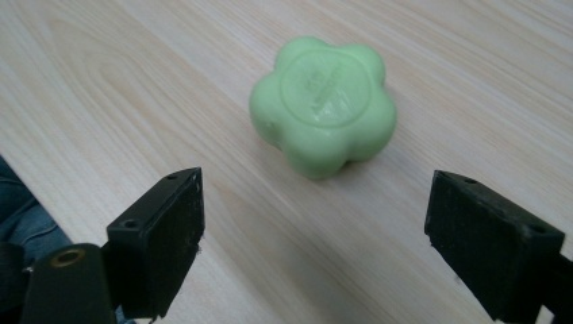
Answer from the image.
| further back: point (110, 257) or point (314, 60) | Point (314, 60) |
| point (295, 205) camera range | 0.15m |
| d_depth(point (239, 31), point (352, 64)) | 0.05m |
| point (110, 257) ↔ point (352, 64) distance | 0.11m |
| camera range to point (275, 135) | 0.13m |
